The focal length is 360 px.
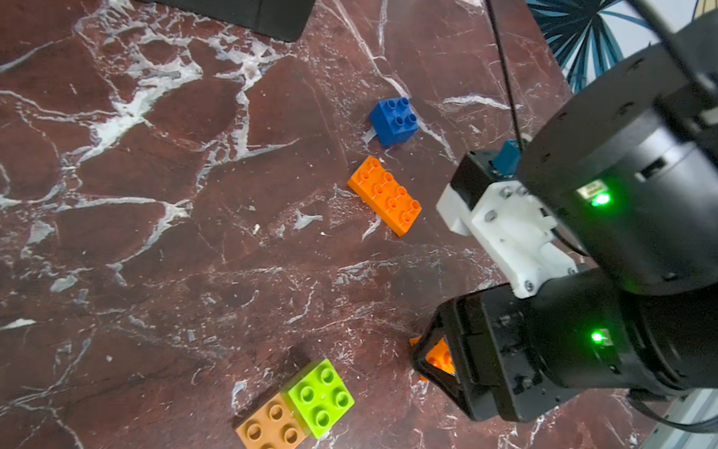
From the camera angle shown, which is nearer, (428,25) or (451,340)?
(451,340)

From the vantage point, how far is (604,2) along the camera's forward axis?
55.3 cm

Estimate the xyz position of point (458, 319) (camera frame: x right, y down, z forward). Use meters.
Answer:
(0.057, 0.053, 0.213)

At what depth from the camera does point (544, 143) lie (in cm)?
15.5

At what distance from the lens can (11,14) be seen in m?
0.236

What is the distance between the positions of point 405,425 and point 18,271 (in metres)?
0.261

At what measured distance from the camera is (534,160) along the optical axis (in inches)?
6.01

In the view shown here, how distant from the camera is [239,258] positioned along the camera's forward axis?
24.8 cm

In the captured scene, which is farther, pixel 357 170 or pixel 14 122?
pixel 357 170

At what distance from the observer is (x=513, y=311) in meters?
0.208

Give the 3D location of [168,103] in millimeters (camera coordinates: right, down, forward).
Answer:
(-139, -81, 264)

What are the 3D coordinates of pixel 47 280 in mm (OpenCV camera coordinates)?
(-177, 30, 192)

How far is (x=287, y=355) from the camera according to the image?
239 mm

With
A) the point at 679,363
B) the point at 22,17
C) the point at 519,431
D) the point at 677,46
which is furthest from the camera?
the point at 519,431

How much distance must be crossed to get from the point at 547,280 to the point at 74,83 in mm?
321

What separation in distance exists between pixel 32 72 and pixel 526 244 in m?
0.327

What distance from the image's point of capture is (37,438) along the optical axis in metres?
0.165

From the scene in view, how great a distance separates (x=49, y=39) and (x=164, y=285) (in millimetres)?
175

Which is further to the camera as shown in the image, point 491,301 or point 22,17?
point 22,17

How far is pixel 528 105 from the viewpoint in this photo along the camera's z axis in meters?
0.488

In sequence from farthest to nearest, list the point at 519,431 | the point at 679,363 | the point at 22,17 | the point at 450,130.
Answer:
the point at 450,130 → the point at 519,431 → the point at 22,17 → the point at 679,363

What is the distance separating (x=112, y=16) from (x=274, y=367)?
0.867 feet

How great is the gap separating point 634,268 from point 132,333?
0.244 metres
